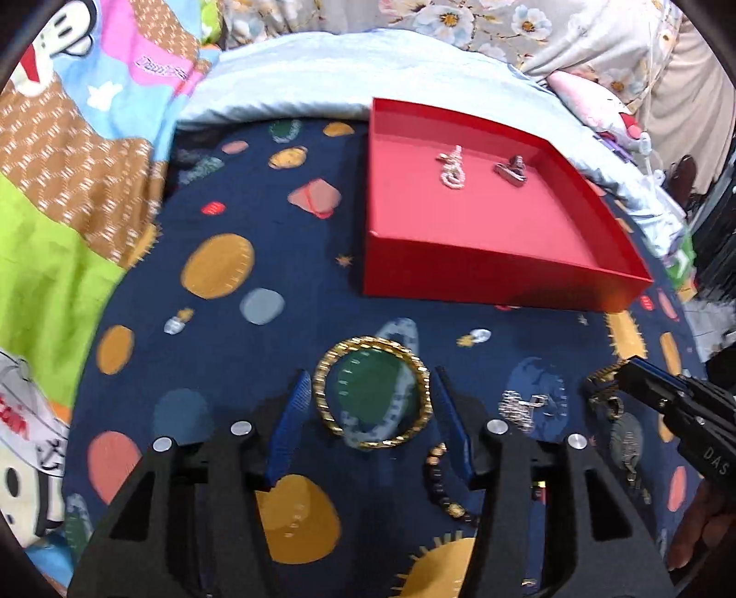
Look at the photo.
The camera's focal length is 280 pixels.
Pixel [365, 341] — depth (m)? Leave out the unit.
0.152

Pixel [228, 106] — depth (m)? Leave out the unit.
0.262

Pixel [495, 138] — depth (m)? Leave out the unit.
0.287

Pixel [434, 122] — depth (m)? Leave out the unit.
0.278

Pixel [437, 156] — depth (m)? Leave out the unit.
0.280

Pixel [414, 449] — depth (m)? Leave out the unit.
0.124

